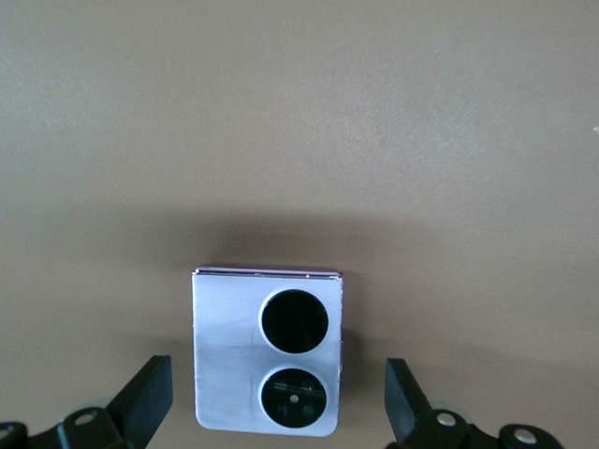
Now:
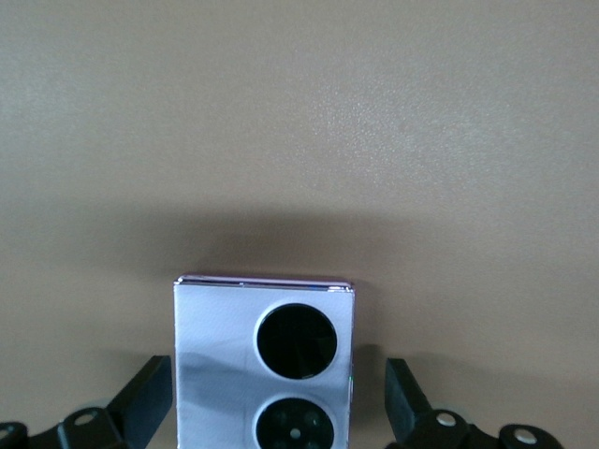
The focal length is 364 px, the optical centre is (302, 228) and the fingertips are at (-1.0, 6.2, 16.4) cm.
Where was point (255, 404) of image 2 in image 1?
[261, 374]
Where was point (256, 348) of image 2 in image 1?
[260, 327]
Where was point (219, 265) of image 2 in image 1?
[228, 258]
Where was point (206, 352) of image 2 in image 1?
[219, 330]
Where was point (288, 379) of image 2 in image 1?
[288, 353]
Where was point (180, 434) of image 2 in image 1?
[197, 400]
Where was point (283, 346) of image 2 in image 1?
[283, 325]
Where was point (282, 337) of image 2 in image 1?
[282, 318]
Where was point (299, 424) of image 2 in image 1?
[297, 390]
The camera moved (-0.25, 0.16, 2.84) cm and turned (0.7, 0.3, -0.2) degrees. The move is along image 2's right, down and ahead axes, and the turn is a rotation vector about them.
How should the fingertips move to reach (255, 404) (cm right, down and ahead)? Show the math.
In image 1: (261, 374)
Lens distortion: small
With the camera's turn undone = (261, 374) rotated by (-0.7, -0.3, 0.2) degrees = (258, 379)
Parallax in y = 379 − 404 = -25 px
Pixels from centre = 379 − 228 = 151 px
Depth = (focal length × move down − pixels from centre × move ahead) / parallax = (364 × 0.16 − 151 × 2.84) / (-25) = (58.24 − 428.84) / (-25) = -370.6 / (-25) = 14.8 cm
Right of the camera = (x − centre x) × depth / focal length = (255 − 302) × 14.8 / 364 = -1.9 cm
Down from the camera = (y − centre y) × depth / focal length = (404 − 228) × 14.8 / 364 = 7.2 cm
Offset = (right, down, depth) − fingertips = (-1.9, 7.2, 14.8) − (-1.0, 6.2, 16.4) = (-0.9, 1.0, -1.6) cm
Would the fingertips close on that exact spot? yes
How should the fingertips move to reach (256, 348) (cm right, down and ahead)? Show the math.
In image 1: (260, 327)
Lens distortion: small
With the camera's turn undone = (260, 327) rotated by (-0.7, -0.3, 0.2) degrees = (258, 332)
Parallax in y = 332 − 348 = -16 px
Pixels from centre = 332 − 228 = 104 px
Depth = (focal length × move down − pixels from centre × move ahead) / parallax = (364 × 0.16 − 104 × 2.84) / (-16) = (58.24 − 295.36) / (-16) = -237.12 / (-16) = 14.8 cm
Right of the camera = (x − centre x) × depth / focal length = (256 − 302) × 14.8 / 364 = -1.9 cm
Down from the camera = (y − centre y) × depth / focal length = (348 − 228) × 14.8 / 364 = 4.9 cm
Offset = (right, down, depth) − fingertips = (-1.9, 4.9, 14.8) − (-1.0, 6.2, 16.4) = (-0.9, -1.3, -1.6) cm
Would the fingertips close on that exact spot? maybe
